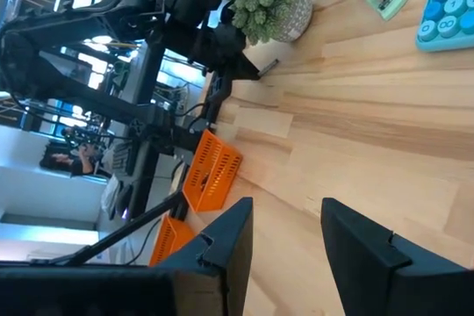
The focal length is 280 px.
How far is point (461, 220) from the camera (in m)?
0.242
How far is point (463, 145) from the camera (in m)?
0.255
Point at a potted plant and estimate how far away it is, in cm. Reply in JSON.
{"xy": [269, 18], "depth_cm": 45.2}
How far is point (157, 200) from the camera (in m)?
1.017
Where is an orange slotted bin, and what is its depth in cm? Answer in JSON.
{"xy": [216, 162], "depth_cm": 54.6}
